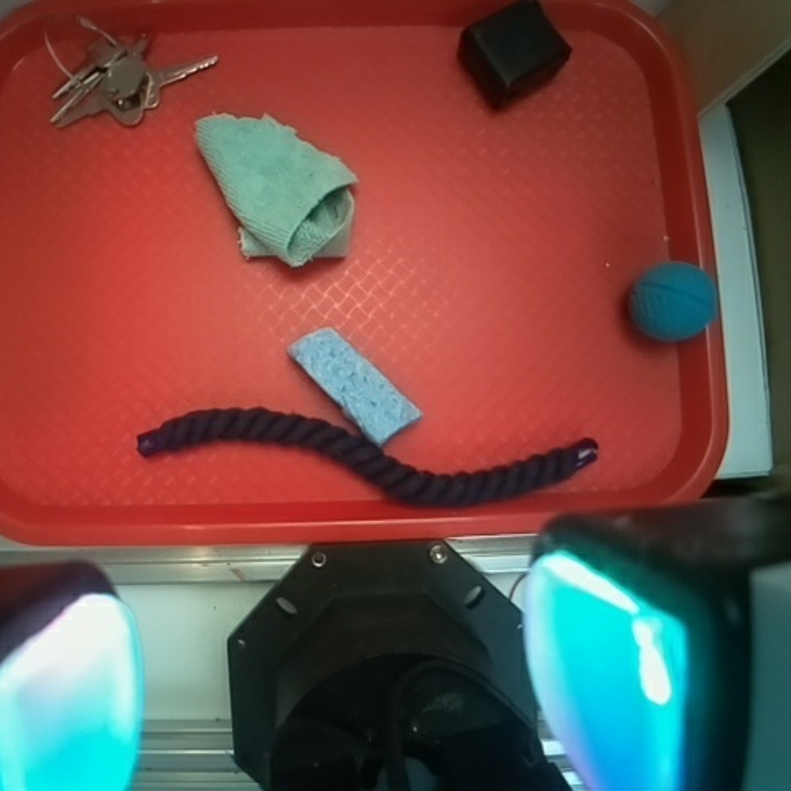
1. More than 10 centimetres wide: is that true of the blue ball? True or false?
false
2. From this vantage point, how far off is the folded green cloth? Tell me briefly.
29.2 centimetres.
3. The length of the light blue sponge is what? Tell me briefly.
Roughly 7.5 centimetres at its longest.
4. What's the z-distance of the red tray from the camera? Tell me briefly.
30.9 centimetres, roughly.
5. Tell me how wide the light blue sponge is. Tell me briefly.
Best guess: 3.0 centimetres.
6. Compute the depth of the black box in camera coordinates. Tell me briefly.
29.9 centimetres from the camera.
